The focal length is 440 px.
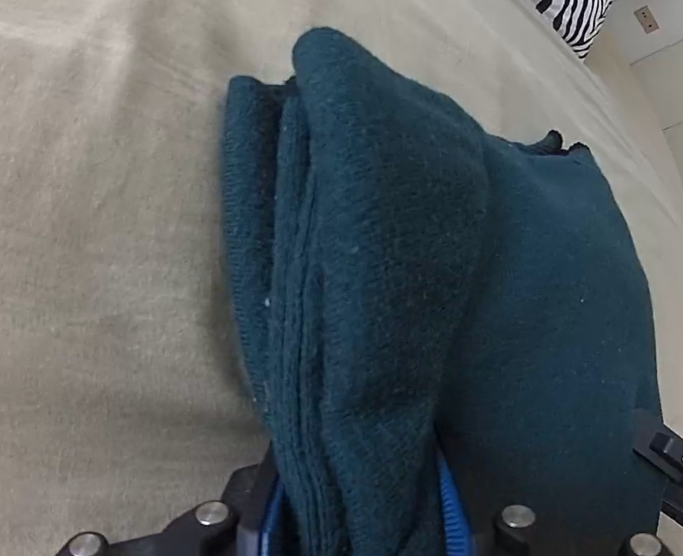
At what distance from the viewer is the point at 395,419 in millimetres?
93

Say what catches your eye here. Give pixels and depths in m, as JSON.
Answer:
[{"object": "bed", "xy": [5, 183], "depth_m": 0.077}, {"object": "garment", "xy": [419, 281], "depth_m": 0.103}]

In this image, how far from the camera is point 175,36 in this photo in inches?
4.71

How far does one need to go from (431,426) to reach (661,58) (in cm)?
247.6

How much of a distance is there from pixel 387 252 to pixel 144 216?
0.194 ft

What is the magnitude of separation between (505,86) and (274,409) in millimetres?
274

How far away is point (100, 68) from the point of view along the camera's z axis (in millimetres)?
99

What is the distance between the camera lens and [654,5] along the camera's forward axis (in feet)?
4.49

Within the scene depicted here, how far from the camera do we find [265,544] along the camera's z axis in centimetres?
6.8

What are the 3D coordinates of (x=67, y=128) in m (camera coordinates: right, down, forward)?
(-0.069, -0.039, 0.090)

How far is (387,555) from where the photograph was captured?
7.9 cm

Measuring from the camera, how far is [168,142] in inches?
4.26

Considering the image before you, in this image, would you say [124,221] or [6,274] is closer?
[6,274]

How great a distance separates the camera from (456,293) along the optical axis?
0.12m

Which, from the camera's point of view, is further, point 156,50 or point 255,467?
point 156,50

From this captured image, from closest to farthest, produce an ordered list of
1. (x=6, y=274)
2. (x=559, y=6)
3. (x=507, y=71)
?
1. (x=6, y=274)
2. (x=507, y=71)
3. (x=559, y=6)

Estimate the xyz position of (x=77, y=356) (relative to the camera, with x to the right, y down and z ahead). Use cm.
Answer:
(-5.6, 1.5, 8.0)

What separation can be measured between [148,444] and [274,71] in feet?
0.41
